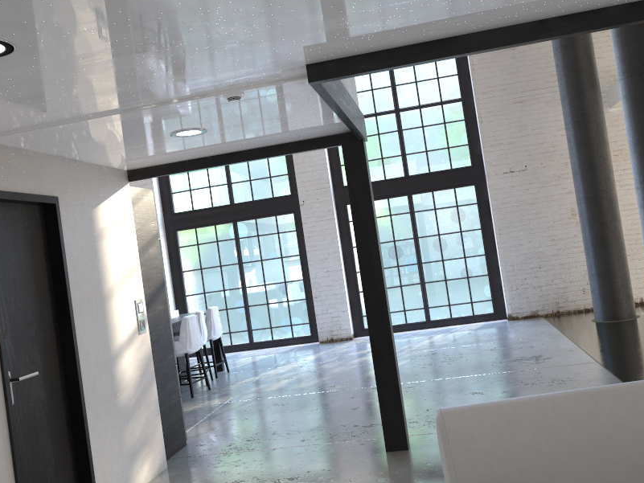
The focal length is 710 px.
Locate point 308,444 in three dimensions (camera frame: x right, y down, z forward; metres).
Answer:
(-0.11, 1.56, 5.52)

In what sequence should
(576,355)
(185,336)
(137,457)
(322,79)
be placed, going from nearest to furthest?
(322,79) < (137,457) < (576,355) < (185,336)

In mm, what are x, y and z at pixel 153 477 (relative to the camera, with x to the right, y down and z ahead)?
(-1218, 1713, 5184)

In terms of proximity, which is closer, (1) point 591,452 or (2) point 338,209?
(1) point 591,452

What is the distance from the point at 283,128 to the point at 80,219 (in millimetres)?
1457

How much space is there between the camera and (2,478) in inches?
139

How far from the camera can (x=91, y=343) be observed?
4.57 metres

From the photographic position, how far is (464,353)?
871 cm

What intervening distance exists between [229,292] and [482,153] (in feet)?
15.8

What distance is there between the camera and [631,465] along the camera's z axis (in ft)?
8.22

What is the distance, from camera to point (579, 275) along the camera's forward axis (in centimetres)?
1097

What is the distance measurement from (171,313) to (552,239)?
5.85 meters

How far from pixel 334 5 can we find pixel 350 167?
2.59m

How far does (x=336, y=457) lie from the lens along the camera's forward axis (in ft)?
16.6

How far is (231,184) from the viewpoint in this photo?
12238mm

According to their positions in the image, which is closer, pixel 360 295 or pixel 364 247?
pixel 364 247

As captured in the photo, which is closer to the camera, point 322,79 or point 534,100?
point 322,79

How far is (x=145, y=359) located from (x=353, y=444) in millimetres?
1674

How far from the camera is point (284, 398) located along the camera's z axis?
7488 millimetres

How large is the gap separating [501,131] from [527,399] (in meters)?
8.99

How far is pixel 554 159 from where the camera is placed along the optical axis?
11.0m

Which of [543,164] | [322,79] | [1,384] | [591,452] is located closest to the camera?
[591,452]

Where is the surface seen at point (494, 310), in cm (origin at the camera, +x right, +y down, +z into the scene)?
(275, 111, 1145)
